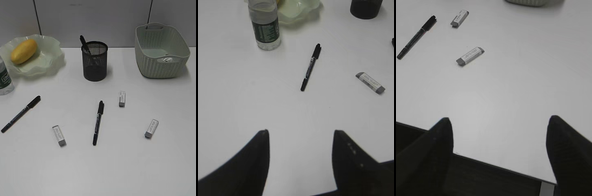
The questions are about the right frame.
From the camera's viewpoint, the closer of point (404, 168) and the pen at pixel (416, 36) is point (404, 168).
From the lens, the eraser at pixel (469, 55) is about 417 mm away.
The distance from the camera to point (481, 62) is 419 mm.
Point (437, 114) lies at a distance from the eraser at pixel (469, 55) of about 137 mm.
